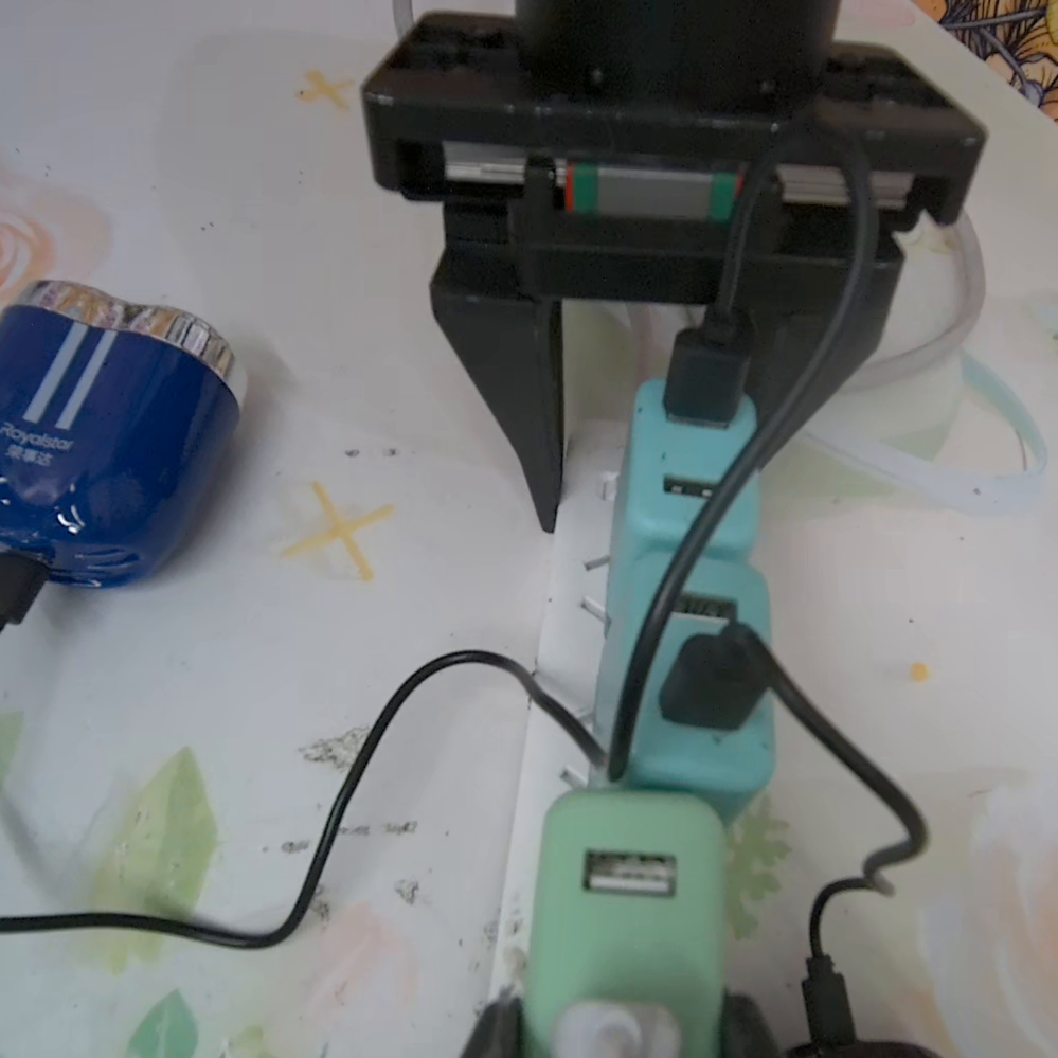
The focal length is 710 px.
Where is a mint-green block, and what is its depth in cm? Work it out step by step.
Pixel: (610, 945)
Edge pixels: (528, 964), (722, 972)
Apparent span = √((722 − 528)² + (972 − 964)²) = 194 px
Physical span ≈ 2.1 cm
Depth = focal length × physical span ÷ apparent span = 710 × 2.1 ÷ 194 = 7.7 cm
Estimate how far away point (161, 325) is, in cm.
17.4
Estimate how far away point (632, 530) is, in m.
0.129
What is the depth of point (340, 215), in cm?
24.1
